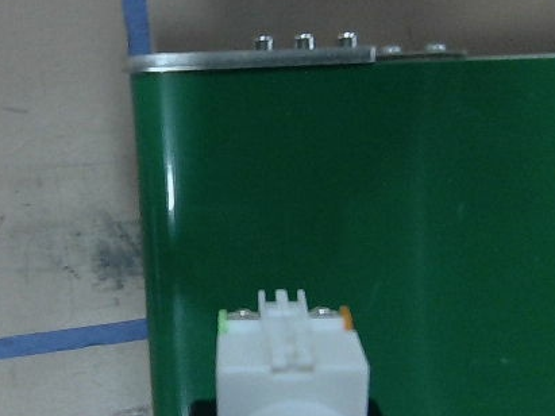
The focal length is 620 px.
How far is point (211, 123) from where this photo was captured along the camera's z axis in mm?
204

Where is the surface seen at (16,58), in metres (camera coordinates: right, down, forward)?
(-0.109, -0.062, 0.255)

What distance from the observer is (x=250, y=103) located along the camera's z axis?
205mm

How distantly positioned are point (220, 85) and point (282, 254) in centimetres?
6.1

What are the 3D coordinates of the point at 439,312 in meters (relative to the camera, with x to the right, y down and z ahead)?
(0.058, 0.038, 0.230)

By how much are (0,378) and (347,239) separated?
0.174 m

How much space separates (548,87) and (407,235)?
0.071 m

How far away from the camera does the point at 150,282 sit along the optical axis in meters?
0.212

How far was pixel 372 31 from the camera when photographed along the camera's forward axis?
279 mm

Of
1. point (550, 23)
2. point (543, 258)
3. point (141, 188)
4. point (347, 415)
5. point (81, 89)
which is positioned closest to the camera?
point (347, 415)

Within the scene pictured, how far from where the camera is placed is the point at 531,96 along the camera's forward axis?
22.3cm

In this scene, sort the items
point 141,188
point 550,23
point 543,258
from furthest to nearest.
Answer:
point 550,23 → point 543,258 → point 141,188

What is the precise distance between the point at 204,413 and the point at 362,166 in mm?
105

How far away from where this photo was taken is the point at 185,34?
265 millimetres

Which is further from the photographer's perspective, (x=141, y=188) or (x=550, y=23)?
(x=550, y=23)

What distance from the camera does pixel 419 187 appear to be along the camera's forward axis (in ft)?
0.727

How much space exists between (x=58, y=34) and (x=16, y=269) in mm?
104

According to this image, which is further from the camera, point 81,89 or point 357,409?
point 81,89

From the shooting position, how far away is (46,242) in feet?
0.886

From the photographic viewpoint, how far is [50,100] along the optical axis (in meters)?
0.260

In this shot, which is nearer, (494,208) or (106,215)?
(494,208)

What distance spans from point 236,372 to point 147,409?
0.182 m

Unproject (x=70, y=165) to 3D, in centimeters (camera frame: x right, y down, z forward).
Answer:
(-9.0, -1.8, 26.6)
